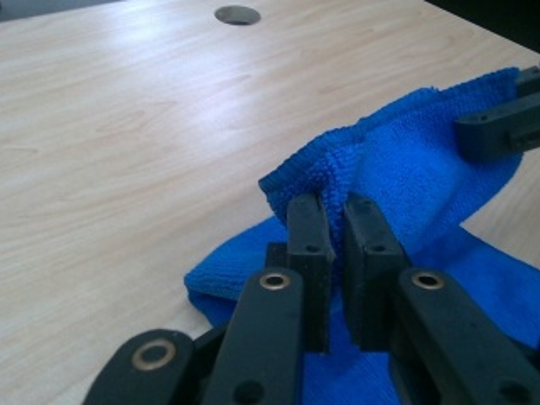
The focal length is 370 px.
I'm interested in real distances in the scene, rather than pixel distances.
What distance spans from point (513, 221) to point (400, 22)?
29.5 cm

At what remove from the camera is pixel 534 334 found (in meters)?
0.164

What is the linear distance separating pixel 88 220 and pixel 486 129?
8.13 inches

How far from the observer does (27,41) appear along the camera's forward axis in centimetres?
32.9

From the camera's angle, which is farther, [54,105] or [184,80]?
[184,80]

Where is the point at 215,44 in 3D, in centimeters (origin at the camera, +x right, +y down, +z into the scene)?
(-5.2, -15.0, 35.1)

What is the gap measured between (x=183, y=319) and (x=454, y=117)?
0.155m

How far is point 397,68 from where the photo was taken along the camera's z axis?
1.149 feet

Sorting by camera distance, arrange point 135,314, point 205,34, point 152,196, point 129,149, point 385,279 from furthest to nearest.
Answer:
point 205,34 → point 129,149 → point 152,196 → point 135,314 → point 385,279

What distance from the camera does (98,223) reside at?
210 millimetres

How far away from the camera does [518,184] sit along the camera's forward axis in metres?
0.255

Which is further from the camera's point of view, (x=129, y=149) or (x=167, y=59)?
(x=167, y=59)

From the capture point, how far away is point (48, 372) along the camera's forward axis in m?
0.160

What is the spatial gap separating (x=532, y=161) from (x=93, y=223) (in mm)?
314

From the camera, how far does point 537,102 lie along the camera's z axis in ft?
0.455

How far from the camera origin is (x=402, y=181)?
116mm

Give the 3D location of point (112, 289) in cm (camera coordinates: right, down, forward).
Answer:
(-7.8, 4.3, 18.6)

